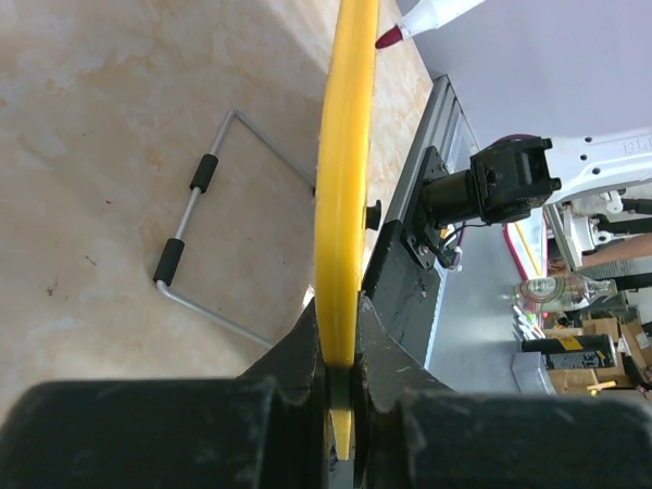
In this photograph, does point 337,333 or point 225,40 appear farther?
point 225,40

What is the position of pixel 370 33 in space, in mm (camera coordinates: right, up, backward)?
(7, 34, -68)

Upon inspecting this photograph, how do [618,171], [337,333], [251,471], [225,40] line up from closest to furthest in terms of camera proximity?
[251,471] → [337,333] → [225,40] → [618,171]

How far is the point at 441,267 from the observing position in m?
0.557

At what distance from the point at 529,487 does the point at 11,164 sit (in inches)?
9.27

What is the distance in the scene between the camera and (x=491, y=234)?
0.783 meters

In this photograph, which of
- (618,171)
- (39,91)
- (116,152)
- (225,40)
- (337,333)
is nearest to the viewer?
(337,333)

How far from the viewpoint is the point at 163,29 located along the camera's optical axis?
0.278 metres

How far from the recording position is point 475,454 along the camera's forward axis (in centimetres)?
3.0

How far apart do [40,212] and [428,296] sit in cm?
40.5

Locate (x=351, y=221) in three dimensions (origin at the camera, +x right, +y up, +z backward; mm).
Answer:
(4, 3, -61)

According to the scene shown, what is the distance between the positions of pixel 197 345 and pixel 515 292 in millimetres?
723

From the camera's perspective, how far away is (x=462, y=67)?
72.5cm

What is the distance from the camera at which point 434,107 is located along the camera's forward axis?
666mm

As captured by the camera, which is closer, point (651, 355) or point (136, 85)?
point (136, 85)

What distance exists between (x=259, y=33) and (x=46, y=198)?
0.230m

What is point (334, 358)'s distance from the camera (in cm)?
8.0

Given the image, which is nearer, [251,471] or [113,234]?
[251,471]

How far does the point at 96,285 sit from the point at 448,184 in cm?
41.0

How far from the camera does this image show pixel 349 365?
85mm

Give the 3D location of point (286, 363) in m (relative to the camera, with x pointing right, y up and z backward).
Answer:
(-0.008, -0.024, -0.087)

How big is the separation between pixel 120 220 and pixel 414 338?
0.329 m

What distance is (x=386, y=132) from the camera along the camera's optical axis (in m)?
0.516
